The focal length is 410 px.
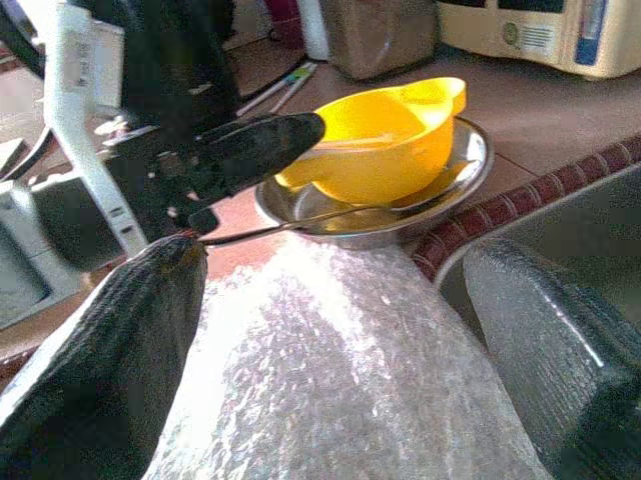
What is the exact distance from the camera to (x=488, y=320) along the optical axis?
8.9 centimetres

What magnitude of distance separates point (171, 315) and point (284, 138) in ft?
0.514

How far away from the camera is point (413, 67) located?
0.464 m

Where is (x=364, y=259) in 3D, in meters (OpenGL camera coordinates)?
(0.025, -0.013, -0.221)

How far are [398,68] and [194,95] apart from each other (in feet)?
0.763

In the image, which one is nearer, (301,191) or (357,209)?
(357,209)

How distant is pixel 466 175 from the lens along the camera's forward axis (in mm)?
244

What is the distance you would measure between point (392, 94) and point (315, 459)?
0.822 feet

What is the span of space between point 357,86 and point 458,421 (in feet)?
1.377

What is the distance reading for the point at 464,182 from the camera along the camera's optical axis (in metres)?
0.238

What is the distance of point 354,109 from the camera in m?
0.307

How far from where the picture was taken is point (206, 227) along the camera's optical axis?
0.205m

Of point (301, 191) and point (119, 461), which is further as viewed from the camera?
point (301, 191)

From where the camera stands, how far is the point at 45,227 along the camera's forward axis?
16.7 cm

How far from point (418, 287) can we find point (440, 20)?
1.239 feet

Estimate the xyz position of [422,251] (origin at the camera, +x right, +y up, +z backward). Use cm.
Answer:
(6.2, -1.0, -23.8)

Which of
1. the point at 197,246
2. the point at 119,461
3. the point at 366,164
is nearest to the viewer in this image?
the point at 119,461

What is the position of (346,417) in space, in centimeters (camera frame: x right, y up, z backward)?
(1.0, -6.7, -14.7)

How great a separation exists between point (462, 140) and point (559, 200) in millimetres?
77

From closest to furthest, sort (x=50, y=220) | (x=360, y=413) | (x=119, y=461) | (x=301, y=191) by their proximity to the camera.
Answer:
1. (x=119, y=461)
2. (x=360, y=413)
3. (x=50, y=220)
4. (x=301, y=191)

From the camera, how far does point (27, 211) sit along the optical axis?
6.42 inches

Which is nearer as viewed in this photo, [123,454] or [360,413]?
[123,454]

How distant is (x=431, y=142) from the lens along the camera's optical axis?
236 millimetres
